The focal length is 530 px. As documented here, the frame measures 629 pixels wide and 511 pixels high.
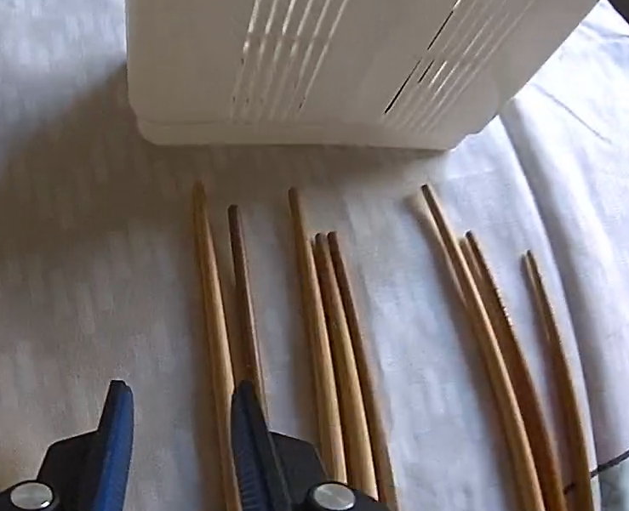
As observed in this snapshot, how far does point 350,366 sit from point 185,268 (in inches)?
2.41

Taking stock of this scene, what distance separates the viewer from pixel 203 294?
16.1cm

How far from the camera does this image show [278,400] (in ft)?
0.52

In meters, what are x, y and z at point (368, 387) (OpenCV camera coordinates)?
(0.018, 0.042, 0.166)

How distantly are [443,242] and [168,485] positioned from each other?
0.13 metres

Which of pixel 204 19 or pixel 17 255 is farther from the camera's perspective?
pixel 17 255

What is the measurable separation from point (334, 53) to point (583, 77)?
0.718ft

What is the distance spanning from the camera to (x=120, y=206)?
0.16 metres

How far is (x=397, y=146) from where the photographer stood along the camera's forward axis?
0.671 feet

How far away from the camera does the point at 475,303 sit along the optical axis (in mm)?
189

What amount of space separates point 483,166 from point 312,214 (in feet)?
0.29

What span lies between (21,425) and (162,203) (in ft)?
0.28

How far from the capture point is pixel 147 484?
0.14m

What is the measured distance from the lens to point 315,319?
0.17m

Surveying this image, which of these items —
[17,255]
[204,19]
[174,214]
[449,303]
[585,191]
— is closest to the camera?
[204,19]

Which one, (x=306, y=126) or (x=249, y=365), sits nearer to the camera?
(x=249, y=365)

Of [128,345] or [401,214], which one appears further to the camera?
[401,214]

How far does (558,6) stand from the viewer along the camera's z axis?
0.13m

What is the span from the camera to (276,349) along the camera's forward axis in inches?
6.40

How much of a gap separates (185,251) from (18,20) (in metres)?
0.13

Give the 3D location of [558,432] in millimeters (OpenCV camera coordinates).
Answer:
(102, 67, 186)

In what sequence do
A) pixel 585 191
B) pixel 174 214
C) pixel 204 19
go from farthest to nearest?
pixel 585 191 > pixel 174 214 > pixel 204 19

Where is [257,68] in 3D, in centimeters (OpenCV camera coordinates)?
(-1.4, -5.4, 14.3)
